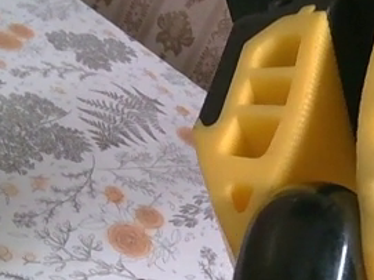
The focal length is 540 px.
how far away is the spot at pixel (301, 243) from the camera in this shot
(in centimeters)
around 7.8 centimeters
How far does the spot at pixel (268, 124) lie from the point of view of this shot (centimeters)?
around 11.3 centimeters
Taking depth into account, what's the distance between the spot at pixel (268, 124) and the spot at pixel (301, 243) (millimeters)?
around 40 millimeters
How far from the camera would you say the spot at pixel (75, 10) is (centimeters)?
around 80.3 centimeters
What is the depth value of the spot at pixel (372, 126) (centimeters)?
around 9.7 centimeters
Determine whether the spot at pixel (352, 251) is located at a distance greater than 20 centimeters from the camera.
no
